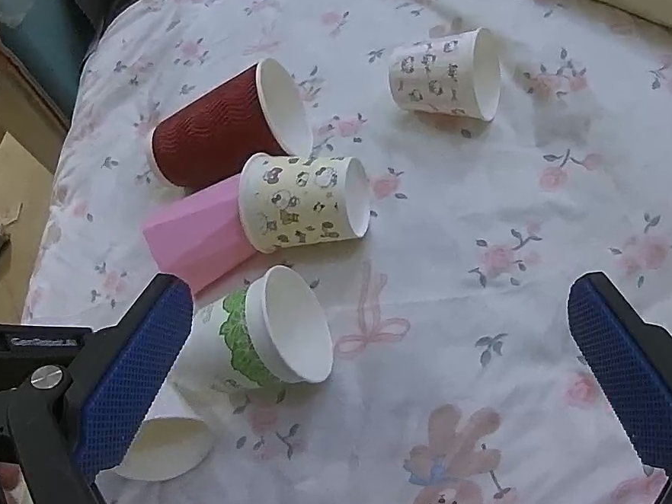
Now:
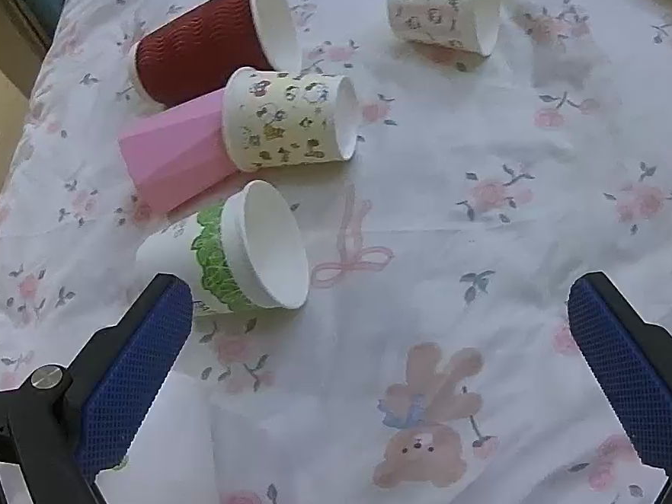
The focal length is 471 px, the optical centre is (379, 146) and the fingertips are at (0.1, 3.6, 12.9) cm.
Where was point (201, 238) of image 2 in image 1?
[228, 324]
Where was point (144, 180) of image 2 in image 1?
[170, 265]
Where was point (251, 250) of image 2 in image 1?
[274, 332]
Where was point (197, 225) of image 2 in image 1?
[223, 311]
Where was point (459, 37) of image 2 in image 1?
[460, 106]
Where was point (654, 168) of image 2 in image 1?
[658, 217]
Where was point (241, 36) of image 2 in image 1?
[252, 123]
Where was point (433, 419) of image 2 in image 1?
[455, 475]
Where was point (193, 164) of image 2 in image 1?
[216, 249]
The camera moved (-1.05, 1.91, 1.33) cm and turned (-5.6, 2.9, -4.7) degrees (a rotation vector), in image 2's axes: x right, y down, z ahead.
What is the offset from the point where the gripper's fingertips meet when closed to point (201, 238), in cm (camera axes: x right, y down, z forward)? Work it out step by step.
Same point in image 1: (228, 324)
Lens distortion: too large to triangulate
Estimated depth ≈ 22.1 cm
Right of the camera ≈ -8.9 cm
Down from the camera ≈ 4.6 cm
Offset = (right, down, depth) − fingertips = (-8.9, 4.6, 22.1) − (0.1, 3.6, 12.9) = (-9.0, 1.0, 9.2) cm
If I closed now, would that point be between the fingertips? no
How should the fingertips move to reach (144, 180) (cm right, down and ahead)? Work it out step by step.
Same point in image 1: (170, 265)
Lens distortion: too large to triangulate
Estimated depth ≈ 26.8 cm
Right of the camera ≈ -14.7 cm
Down from the camera ≈ 2.1 cm
Offset = (right, down, depth) − fingertips = (-14.7, 2.1, 26.8) − (0.1, 3.6, 12.9) = (-14.8, -1.5, 13.9) cm
If I closed now, would that point be between the fingertips? no
